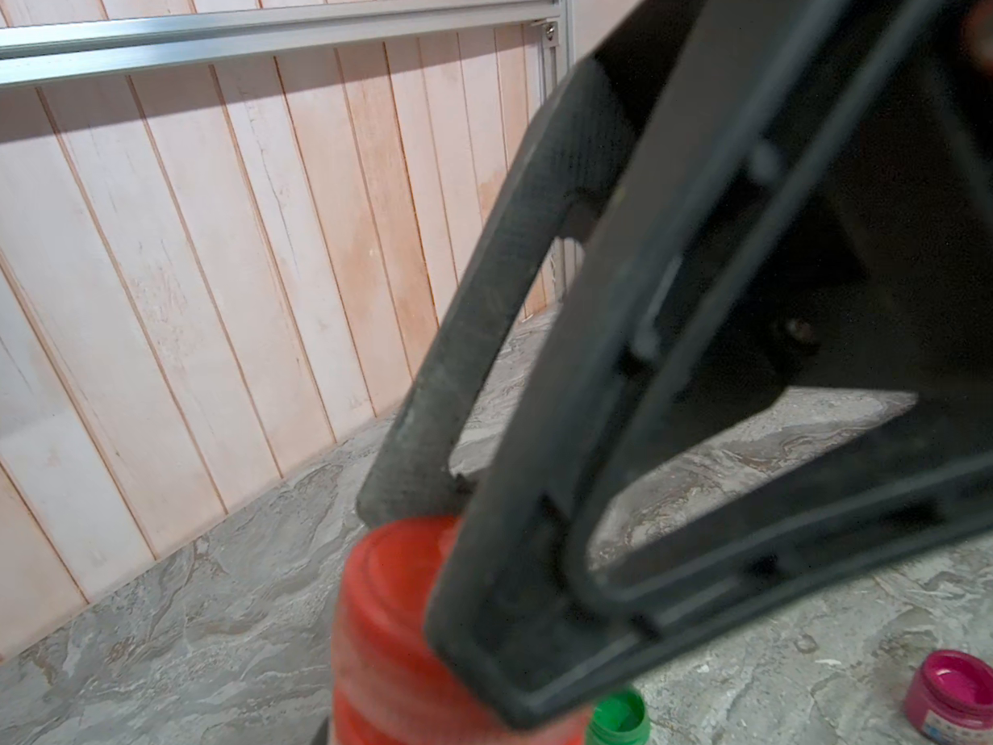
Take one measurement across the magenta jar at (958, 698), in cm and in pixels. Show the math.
Physical size ≈ 4.4 cm
Endpoints: (939, 743), (976, 657)
Size in the image = √((976 − 939)² + (743 − 657)²) = 94 px
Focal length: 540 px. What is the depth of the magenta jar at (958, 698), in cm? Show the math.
Distance from the camera = focal length × physical size ÷ size in the image = 540 × 4.4 ÷ 94 = 25.3 cm
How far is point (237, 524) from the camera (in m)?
0.514
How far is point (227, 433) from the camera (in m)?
0.532
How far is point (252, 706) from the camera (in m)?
0.355
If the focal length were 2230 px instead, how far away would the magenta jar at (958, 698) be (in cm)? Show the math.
Distance from the camera = focal length × physical size ÷ size in the image = 2230 × 4.4 ÷ 94 = 104.4 cm
